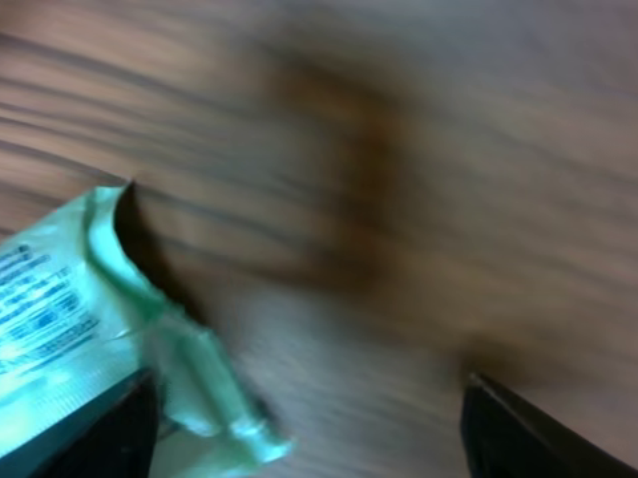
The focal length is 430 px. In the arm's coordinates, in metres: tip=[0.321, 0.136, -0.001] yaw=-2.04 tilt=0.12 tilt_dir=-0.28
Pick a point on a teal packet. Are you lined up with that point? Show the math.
Teal packet: pixel (21, 336)
Spot straight below the gripper: (308, 368)
Offset right in the picture: about -0.057 m
Offset up in the picture: about 0.016 m
Picture right, in the arm's axes = (cos(yaw), sin(yaw)) = (cos(-2.04), sin(-2.04)) = (-0.452, -0.892)
Picture up, in the arm's axes = (-sin(yaw), cos(yaw)) = (0.892, -0.452)
Move = offset right * picture right + offset up * picture up = -0.057 * (-0.452, -0.892) + 0.016 * (0.892, -0.452) = (0.040, 0.044) m
Target = tip + move = (0.321, 0.136) + (0.040, 0.044) = (0.361, 0.180) m
Distance to move = sqrt(0.040^2 + 0.044^2) = 0.059 m
Lined up (within 0.02 m)? 0.059 >= 0.02, so no
